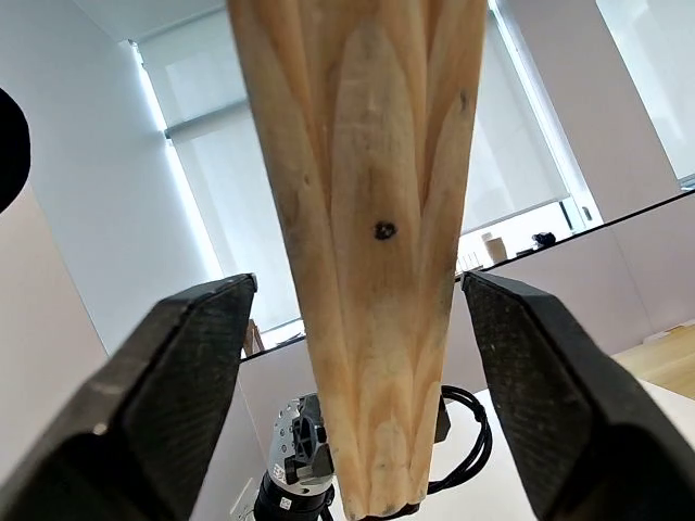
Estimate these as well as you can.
### the depth at the point at (332, 368)? Reply in plain English.
That's 10.1 cm.

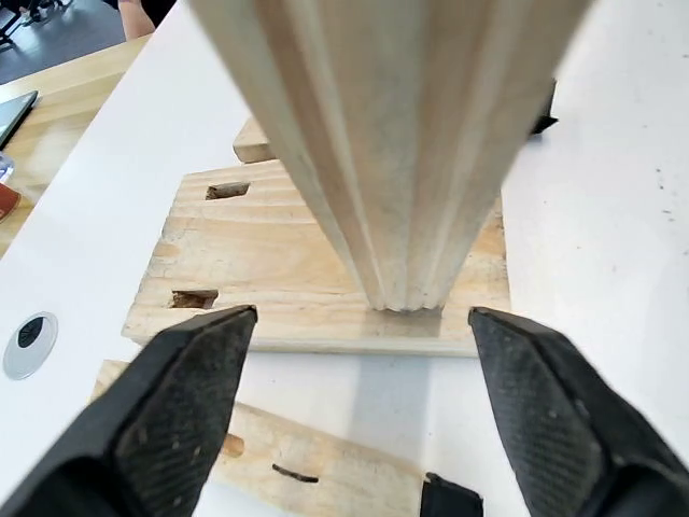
### the depth at the point at (595, 302)? Reply in plain English.
That's 16.2 cm.

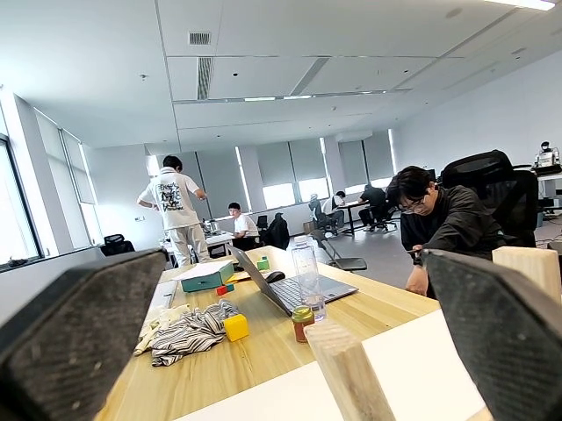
### the depth at the point at (464, 268)? Reply in plain English.
That's 7.1 cm.

